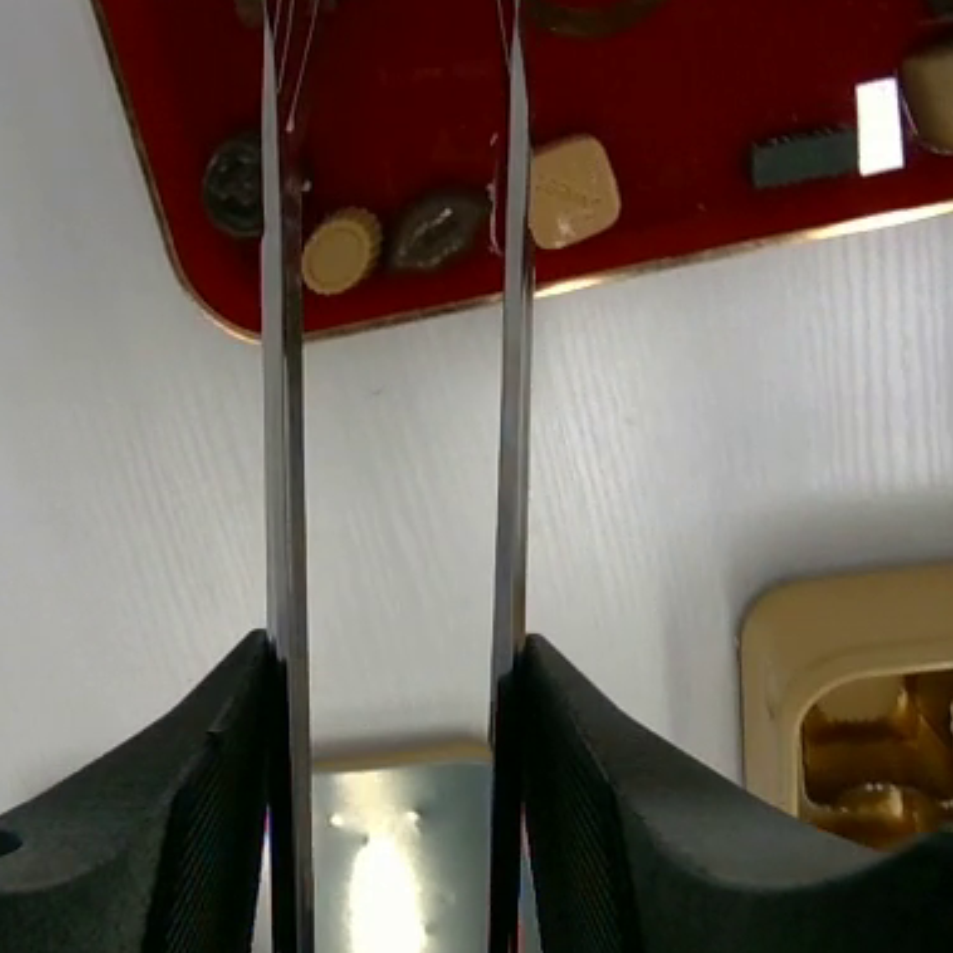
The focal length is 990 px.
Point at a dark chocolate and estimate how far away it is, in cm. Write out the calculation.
Location: (232, 179)
Edge pixels: (232, 139), (232, 235)
Span in the image = 235 - 139 = 96 px
Physical span: about 2.3 cm
Distance = focal length * physical span / span in the image = 990 * 2.3 / 96 = 23.7 cm
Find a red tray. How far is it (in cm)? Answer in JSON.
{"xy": [780, 16], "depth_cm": 24.3}
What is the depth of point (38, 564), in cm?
31.9
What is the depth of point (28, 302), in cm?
28.6
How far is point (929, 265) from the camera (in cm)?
26.6
